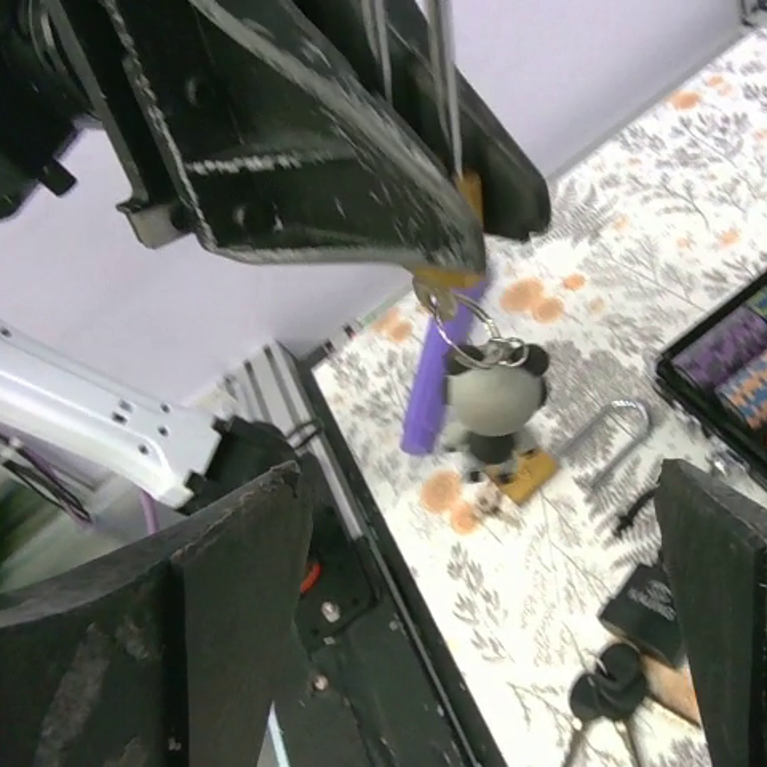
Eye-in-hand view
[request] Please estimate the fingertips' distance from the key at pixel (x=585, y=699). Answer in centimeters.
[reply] 33.9cm
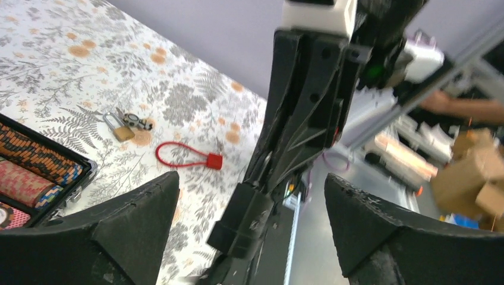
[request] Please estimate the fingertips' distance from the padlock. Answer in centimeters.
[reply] 43.4cm
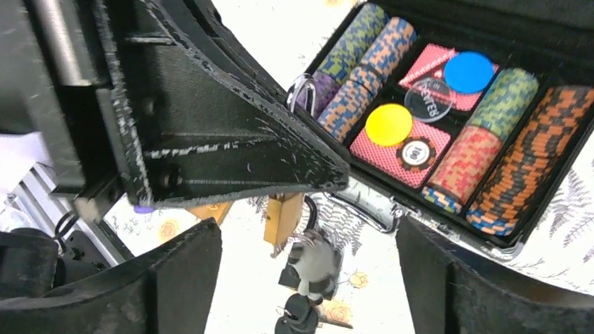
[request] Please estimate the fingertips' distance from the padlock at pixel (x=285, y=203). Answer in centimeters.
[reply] 2.4cm
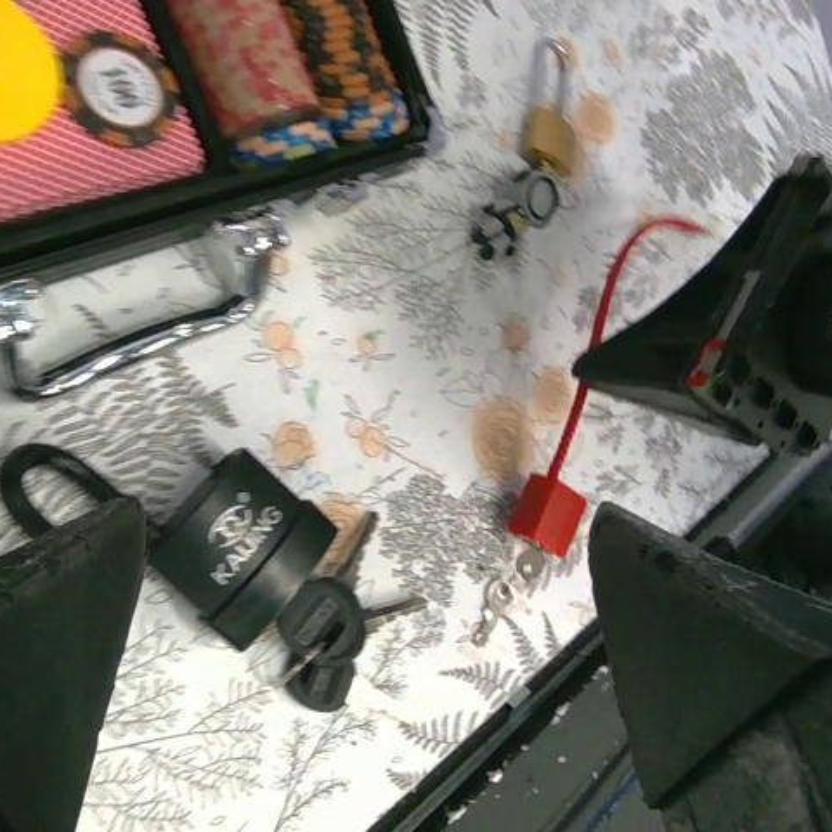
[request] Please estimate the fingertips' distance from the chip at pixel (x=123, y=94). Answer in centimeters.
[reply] 18.3cm
